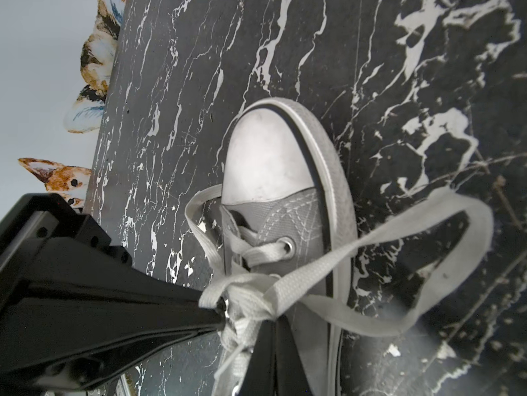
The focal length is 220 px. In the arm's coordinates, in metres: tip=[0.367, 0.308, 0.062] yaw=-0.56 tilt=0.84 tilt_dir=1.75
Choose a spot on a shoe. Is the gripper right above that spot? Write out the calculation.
Shoe: at (282, 271)
Going straight down, the gripper lands at: (290, 326)
Error right in the image: about -0.007 m
Error up in the image: about 0.020 m
Image right, in the arm's axes = (cos(yaw), sin(yaw)) = (cos(-0.56), sin(-0.56)) = (0.847, -0.531)
Image up, in the arm's axes = (-sin(yaw), cos(yaw)) = (0.531, 0.847)
Move = error right * image right + error up * image up = -0.007 * (0.847, -0.531) + 0.020 * (0.531, 0.847) = (0.005, 0.021) m
Target = tip + move = (0.367, 0.308) + (0.005, 0.021) = (0.372, 0.329) m
Length of the move = sqrt(0.005^2 + 0.021^2) = 0.022 m
Lined up (within 0.02 m)? 0.022 >= 0.02, so no
